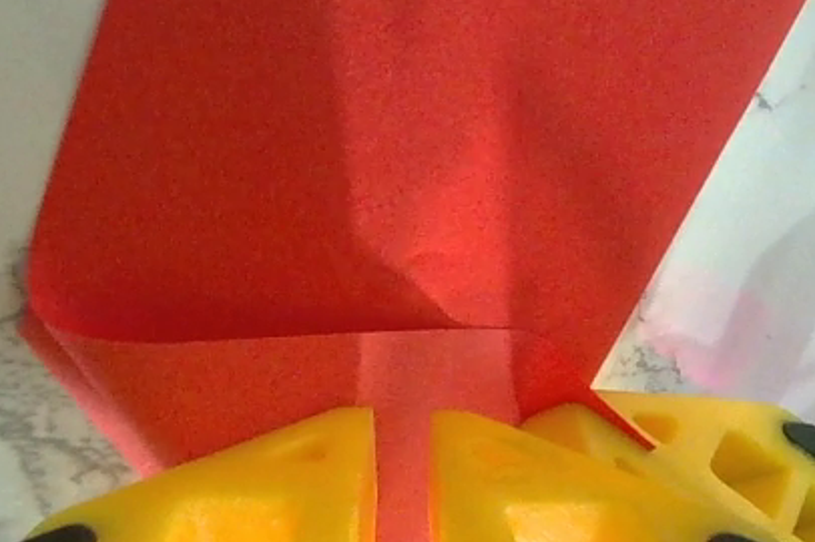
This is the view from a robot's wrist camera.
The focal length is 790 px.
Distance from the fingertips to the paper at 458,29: 2 inches.
